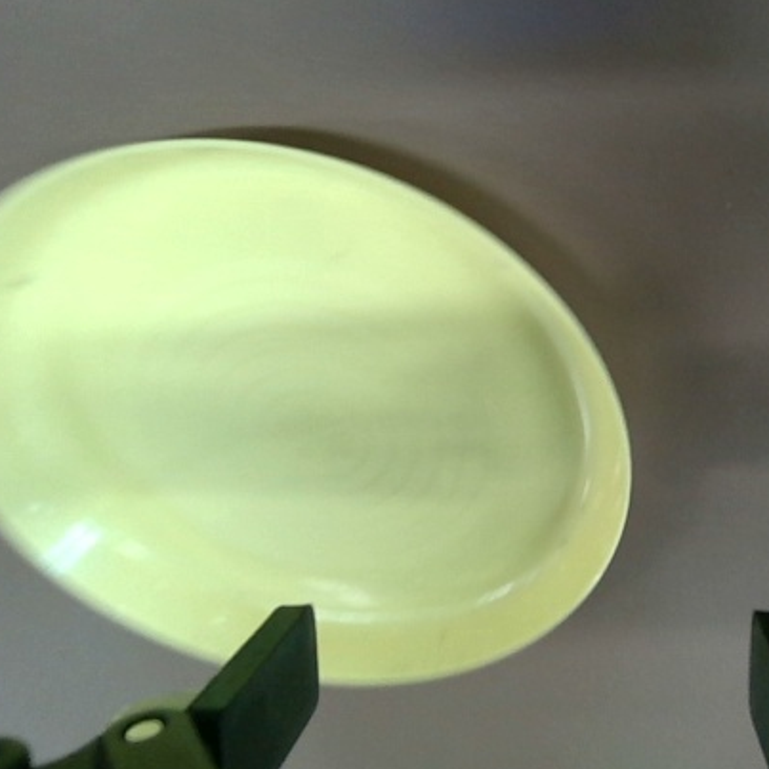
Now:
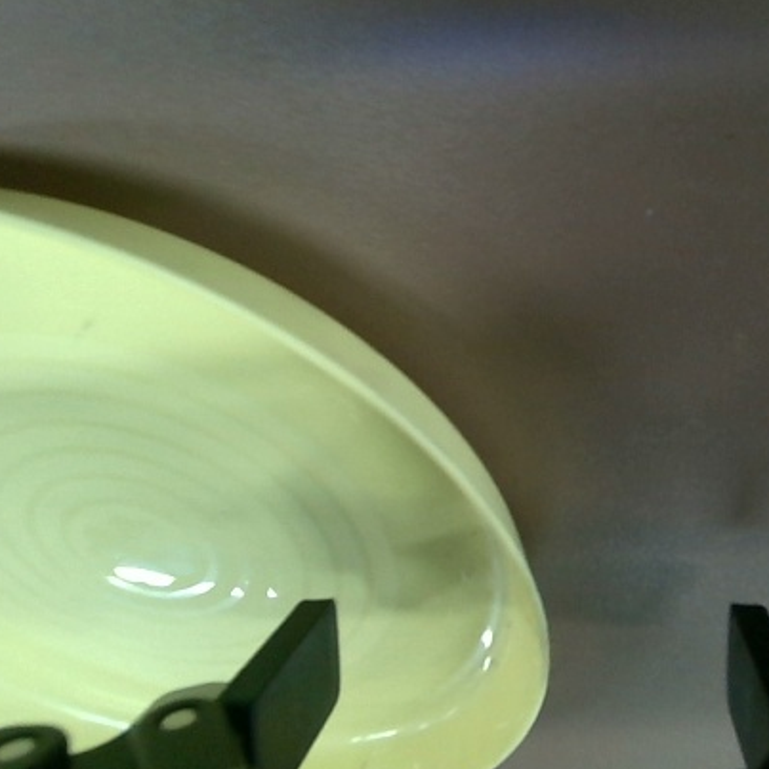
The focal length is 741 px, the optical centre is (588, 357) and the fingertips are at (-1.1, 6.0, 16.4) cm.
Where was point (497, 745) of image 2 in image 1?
[548, 618]
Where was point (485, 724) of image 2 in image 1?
[542, 603]
